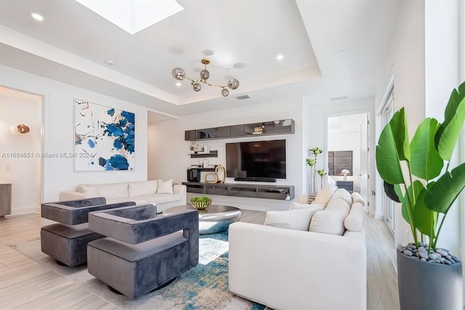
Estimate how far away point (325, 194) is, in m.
2.910
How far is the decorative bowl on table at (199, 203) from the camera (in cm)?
368.4
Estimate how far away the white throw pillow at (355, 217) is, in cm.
169.3
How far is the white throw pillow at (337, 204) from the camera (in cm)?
209.2
